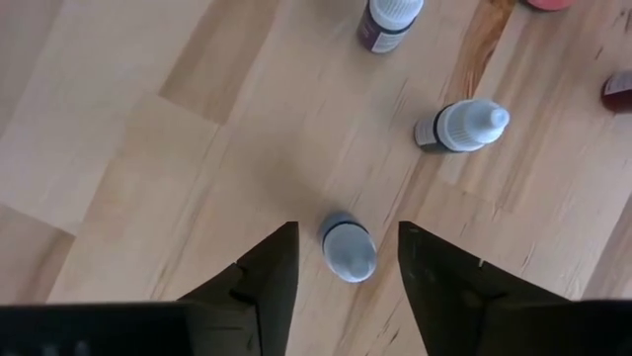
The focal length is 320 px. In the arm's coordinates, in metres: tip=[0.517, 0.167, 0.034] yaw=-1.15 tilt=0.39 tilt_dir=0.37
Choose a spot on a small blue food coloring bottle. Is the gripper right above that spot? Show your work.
Small blue food coloring bottle: pixel (348, 246)
Spot straight below the gripper: (352, 233)
Gap right in the picture ≈ -0.003 m
Gap up in the picture ≈ -0.003 m
Picture right, in the arm's axes = (cos(yaw), sin(yaw)) = (cos(-1.15), sin(-1.15)) = (0.408, -0.913)
Picture up, in the arm's axes = (-sin(yaw), cos(yaw)) = (0.913, 0.408)
Move = gap right × picture right + gap up × picture up = -0.003 × (0.408, -0.913) + (-0.003) × (0.913, 0.408) = (-0.004, 0.002) m
New position = tip + move = (0.517, 0.167) + (-0.004, 0.002) = (0.513, 0.169) m
Length of the move = √((-0.004)² + 0.002²) = 0.004 m
Lined up (within 0.02 m)? 0.004 < 0.02, so yes
